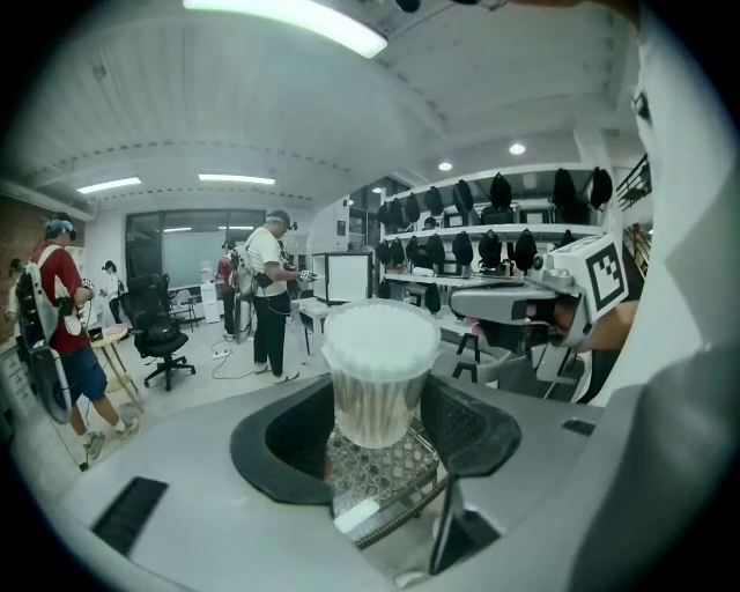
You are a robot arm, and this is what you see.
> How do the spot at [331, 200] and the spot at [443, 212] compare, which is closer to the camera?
the spot at [443, 212]
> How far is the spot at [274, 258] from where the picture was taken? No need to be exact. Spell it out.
one hundred nineteen centimetres
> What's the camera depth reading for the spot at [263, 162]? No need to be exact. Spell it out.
two hundred fourteen centimetres
